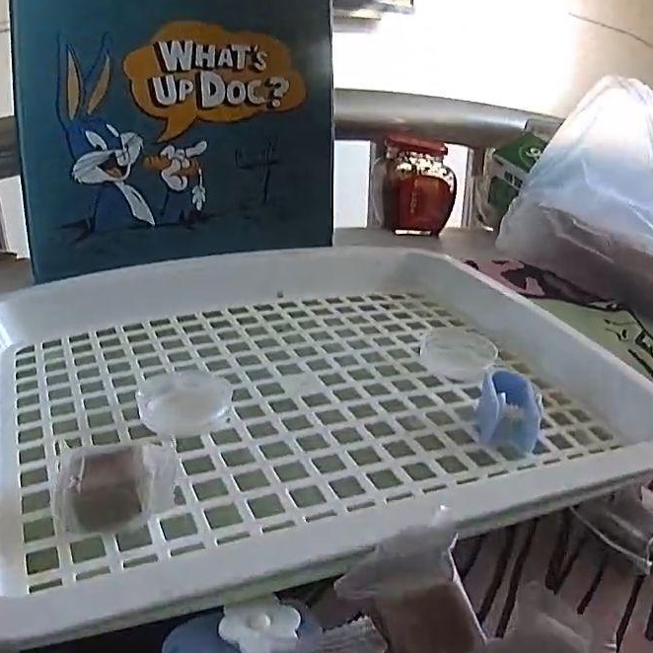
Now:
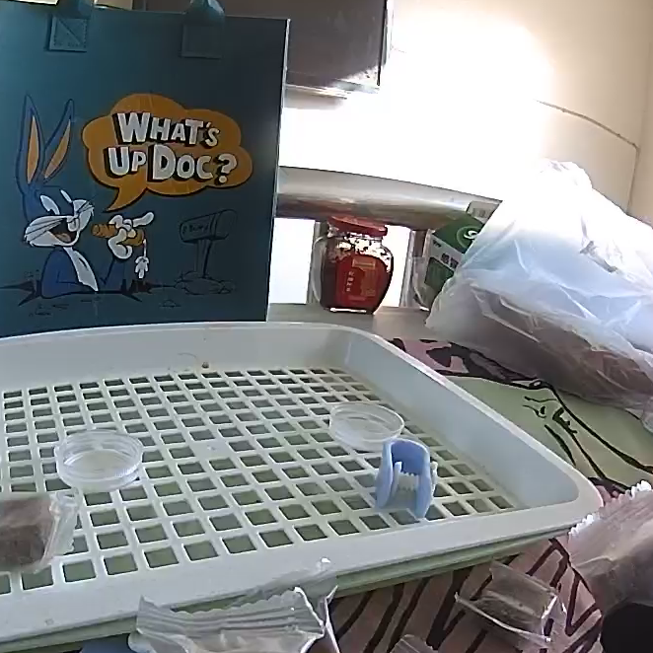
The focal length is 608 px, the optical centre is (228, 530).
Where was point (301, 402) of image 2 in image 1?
[386, 331]
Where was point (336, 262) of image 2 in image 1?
[398, 184]
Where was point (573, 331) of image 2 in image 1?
[648, 253]
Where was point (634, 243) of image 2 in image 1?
out of view
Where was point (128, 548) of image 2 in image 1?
[229, 498]
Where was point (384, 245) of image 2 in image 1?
[445, 164]
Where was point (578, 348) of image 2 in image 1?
out of view
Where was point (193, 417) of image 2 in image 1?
[277, 351]
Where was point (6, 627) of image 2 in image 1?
[116, 604]
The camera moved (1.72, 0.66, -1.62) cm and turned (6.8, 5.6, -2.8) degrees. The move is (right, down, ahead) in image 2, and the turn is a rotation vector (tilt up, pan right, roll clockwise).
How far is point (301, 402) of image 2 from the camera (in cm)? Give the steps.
In image 1: (386, 331)
Lens distortion: too large to triangulate
Depth by eye ≈ 35.7 cm
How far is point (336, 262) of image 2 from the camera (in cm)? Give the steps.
In image 1: (398, 184)
Lens distortion: too large to triangulate
Depth by eye ≈ 57.5 cm
